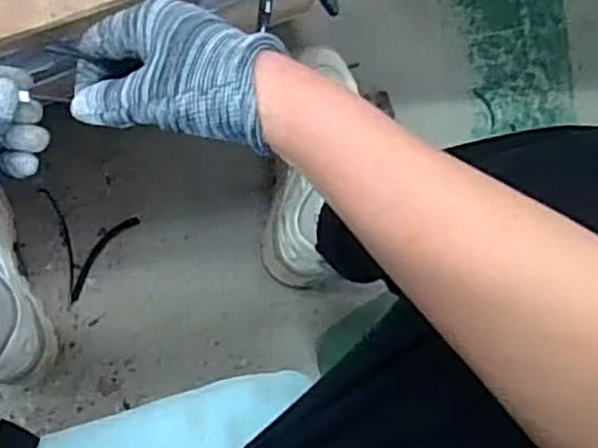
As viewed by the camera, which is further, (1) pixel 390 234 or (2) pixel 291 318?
(2) pixel 291 318

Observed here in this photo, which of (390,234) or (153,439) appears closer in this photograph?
(390,234)

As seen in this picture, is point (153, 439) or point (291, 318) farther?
point (291, 318)

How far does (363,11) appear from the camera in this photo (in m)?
0.795

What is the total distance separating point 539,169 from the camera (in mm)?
493

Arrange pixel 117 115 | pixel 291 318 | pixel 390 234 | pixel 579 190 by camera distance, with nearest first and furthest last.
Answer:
pixel 390 234, pixel 117 115, pixel 579 190, pixel 291 318

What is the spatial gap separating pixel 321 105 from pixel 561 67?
2.018 feet

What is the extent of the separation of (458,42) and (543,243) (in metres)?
0.574

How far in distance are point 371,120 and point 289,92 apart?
0.041 m

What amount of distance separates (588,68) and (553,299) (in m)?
0.710

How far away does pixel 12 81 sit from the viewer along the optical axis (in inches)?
14.50

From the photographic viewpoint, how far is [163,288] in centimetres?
75.7

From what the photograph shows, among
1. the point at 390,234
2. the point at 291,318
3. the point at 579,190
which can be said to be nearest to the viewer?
the point at 390,234

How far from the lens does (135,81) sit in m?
0.356

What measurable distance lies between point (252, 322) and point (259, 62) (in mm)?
479

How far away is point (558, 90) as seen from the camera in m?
0.869

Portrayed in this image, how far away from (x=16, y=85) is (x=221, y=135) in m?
0.122

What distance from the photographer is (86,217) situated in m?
0.729

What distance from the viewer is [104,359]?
0.732 m

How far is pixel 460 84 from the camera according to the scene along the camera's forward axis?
2.741 feet

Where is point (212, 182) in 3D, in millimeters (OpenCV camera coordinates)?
(-97, -46, 759)

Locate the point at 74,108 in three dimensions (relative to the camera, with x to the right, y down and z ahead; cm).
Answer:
(-12.9, -6.6, 38.5)

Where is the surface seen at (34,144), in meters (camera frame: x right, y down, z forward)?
(-0.156, -0.047, 0.394)
